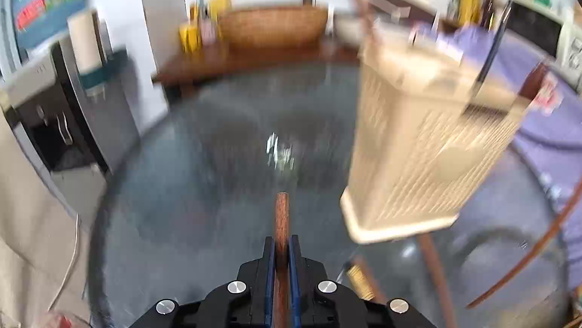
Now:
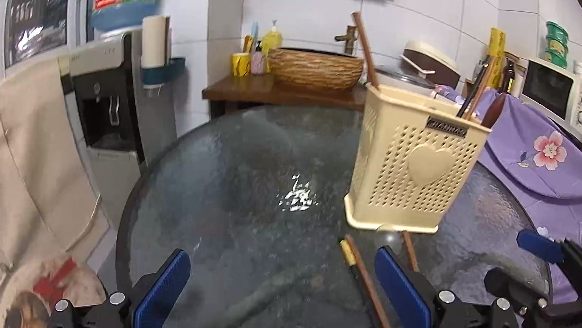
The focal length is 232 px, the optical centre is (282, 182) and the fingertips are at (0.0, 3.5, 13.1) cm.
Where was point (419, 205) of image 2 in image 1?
[440, 202]
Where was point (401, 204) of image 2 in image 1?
[419, 206]
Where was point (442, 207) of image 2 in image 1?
[464, 198]
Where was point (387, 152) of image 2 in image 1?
[407, 155]
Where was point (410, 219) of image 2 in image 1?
[428, 217]
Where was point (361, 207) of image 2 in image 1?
[370, 218]
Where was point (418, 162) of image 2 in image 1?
[446, 160]
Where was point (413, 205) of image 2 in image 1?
[432, 204]
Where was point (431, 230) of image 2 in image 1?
[449, 222]
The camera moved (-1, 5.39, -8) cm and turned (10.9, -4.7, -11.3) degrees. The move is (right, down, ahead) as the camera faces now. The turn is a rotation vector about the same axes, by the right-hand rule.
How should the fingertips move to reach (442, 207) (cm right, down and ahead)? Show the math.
In image 1: (464, 198)
Lens distortion: too large to triangulate
Estimated depth ~ 23.7 cm
Right of the camera ~ 19.7 cm
Down from the camera ~ 3.1 cm
Offset = (right, down, depth) - fingertips = (19.7, 3.1, 23.7) - (0.0, 3.5, 13.1) = (19.7, -0.4, 10.6) cm
Between the fingers? no
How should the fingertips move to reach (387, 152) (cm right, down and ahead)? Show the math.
In image 1: (407, 155)
Lens distortion: significant, but it mostly cancels in the depth
Corrected for the turn = (407, 155) rotated by (-10.9, 4.7, 11.3) degrees = (432, 227)
Shift in y = 227 - 152 = 75 px
Pixels from centre = 227 - 182 = 45 px
Depth = (focal length * move down - pixels from centre * move ahead) / shift = (232 * 5.39 - 45 * (-8)) / 75 = (1250.48 - (-360)) / 75 = 1610.48 / 75 = 21.5 cm
Right of the camera ~ 10.5 cm
Down from the camera ~ -3.0 cm
Offset = (right, down, depth) - fingertips = (10.5, -3.0, 21.5) - (0.0, 3.5, 13.1) = (10.5, -6.5, 8.4) cm
Between the fingers? no
